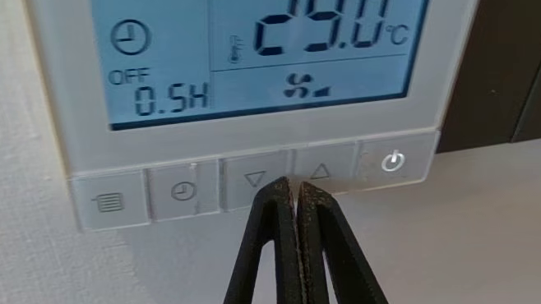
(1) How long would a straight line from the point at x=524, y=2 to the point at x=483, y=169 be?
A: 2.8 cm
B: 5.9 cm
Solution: B
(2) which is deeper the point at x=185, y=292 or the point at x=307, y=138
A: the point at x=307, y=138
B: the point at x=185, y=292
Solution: B
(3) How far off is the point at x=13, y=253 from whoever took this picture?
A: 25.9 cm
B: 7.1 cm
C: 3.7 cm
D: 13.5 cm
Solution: D
